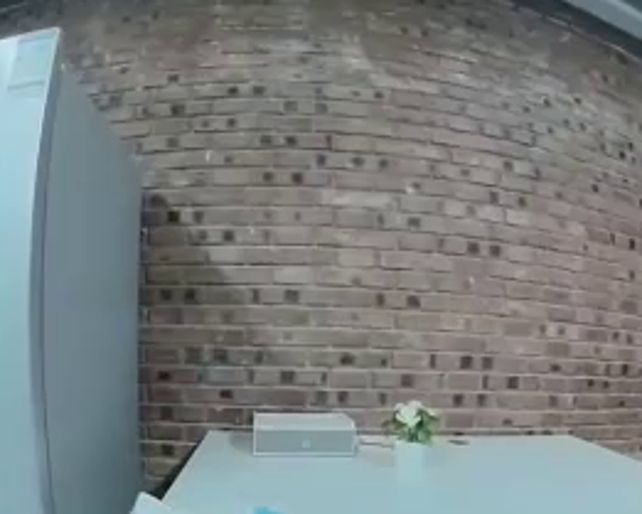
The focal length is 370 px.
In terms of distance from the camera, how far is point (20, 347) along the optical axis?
38.7cm

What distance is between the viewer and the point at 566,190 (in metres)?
1.289

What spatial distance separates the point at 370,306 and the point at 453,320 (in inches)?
10.43

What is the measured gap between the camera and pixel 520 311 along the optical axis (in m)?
1.164

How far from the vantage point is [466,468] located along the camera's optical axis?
0.746m

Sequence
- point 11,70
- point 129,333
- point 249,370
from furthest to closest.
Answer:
point 249,370
point 129,333
point 11,70

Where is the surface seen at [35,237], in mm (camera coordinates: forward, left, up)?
(436, 385, 53)

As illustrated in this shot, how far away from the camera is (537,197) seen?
125.8 centimetres

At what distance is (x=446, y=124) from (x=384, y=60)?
286mm

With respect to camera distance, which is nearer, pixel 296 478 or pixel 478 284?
pixel 296 478

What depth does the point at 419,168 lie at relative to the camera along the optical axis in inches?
47.43

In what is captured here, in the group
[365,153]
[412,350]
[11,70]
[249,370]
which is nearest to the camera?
[11,70]

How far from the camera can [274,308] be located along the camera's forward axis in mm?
1045

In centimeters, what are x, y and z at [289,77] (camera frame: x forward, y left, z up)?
(120.9, 8.5, 57.3)

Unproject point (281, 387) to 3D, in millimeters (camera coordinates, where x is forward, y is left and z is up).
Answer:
(998, 105, -362)

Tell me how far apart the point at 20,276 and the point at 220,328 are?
25.28 inches

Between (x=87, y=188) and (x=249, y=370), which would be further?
(x=249, y=370)

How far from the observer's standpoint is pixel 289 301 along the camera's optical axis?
1.056 meters

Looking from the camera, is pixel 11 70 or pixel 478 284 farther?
pixel 478 284

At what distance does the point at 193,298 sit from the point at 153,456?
1.601 feet

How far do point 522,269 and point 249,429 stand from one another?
0.994 metres

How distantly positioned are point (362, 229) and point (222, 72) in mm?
665

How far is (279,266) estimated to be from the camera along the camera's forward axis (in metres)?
1.073
